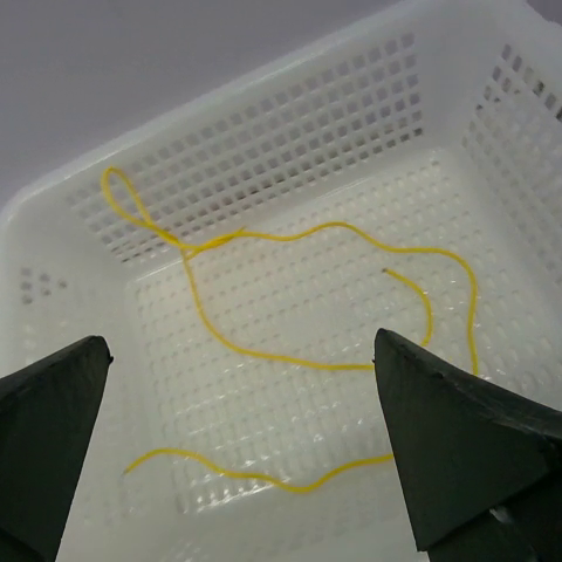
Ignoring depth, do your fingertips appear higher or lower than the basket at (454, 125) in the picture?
lower
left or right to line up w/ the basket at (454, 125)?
right
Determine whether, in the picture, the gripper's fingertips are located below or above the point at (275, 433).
above
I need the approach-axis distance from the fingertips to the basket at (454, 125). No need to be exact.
~8in
